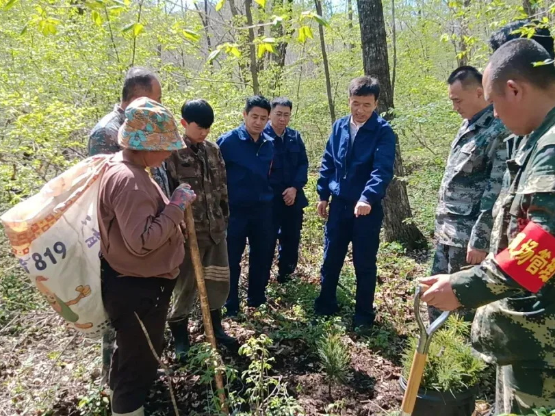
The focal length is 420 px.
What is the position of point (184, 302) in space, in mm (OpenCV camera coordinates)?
(-749, 762, 3455)

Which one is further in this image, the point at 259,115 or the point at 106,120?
the point at 259,115

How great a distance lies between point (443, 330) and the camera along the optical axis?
8.85 feet

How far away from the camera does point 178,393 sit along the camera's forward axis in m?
3.11

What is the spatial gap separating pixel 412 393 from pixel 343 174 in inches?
95.6

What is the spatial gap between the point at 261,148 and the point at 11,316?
3238 mm

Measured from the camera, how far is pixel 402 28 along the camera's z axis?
14531mm

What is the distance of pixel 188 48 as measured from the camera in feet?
27.7

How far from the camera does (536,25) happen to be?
9.47ft

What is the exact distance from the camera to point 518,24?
3.11 meters

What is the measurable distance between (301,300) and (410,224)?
2.38m

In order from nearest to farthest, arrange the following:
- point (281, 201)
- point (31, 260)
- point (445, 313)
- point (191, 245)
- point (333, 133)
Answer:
point (445, 313), point (31, 260), point (191, 245), point (333, 133), point (281, 201)

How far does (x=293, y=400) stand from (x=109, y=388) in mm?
1267

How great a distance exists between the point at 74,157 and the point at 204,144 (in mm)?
2250

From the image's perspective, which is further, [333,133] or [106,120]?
[333,133]

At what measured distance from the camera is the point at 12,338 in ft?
13.7

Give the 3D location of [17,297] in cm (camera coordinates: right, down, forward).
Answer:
(-287, 99, 483)

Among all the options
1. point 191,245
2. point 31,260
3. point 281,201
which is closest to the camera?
point 31,260

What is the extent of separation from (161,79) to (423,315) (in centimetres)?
604

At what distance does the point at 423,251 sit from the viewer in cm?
596

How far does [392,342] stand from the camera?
12.3 ft

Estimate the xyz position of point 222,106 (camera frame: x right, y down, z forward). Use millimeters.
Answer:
(-1012, -1898, 7918)

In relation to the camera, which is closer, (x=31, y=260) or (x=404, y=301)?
(x=31, y=260)
